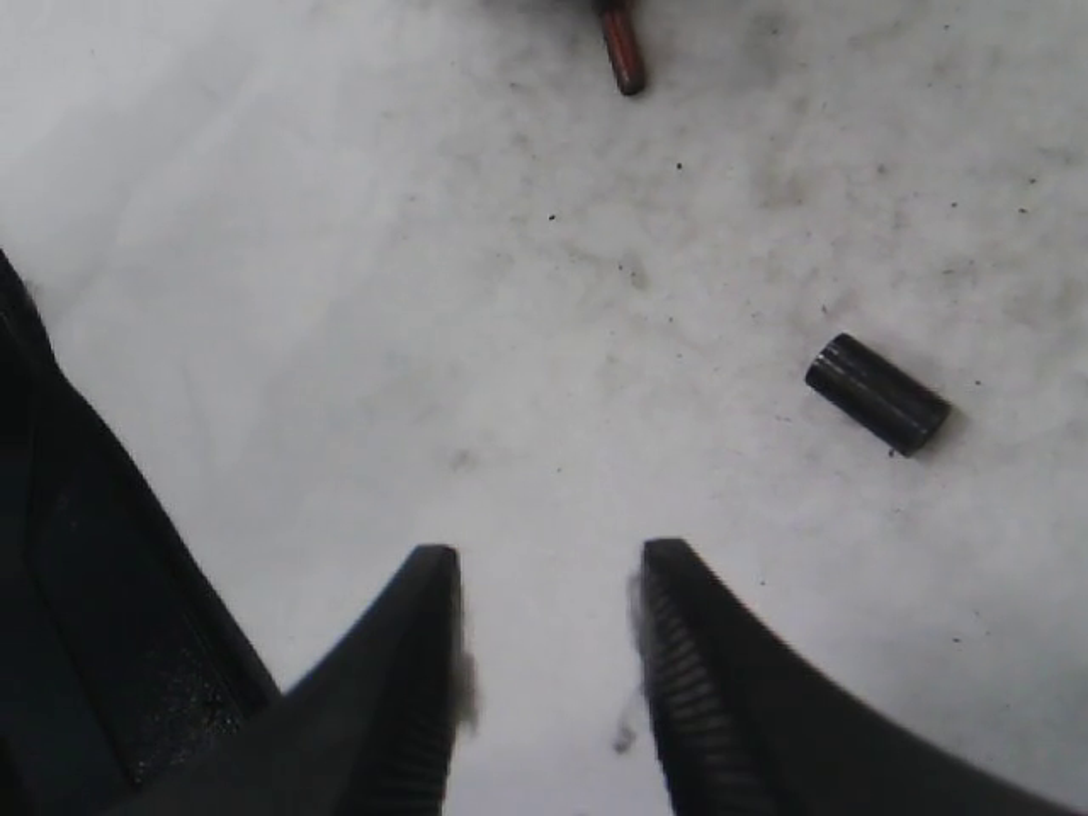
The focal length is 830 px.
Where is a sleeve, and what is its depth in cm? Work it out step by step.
Pixel: (876, 395)
Edges: (857, 420), (897, 367)
Span in the image = sqrt((897 - 857)^2 + (420 - 367)^2) = 66 px
Physical span: about 1.7 cm
Depth = focal length * physical span / span in the image = 830 * 1.7 / 66 = 21.4 cm
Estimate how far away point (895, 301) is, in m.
0.235
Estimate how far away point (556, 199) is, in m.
0.289
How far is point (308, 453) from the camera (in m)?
0.327
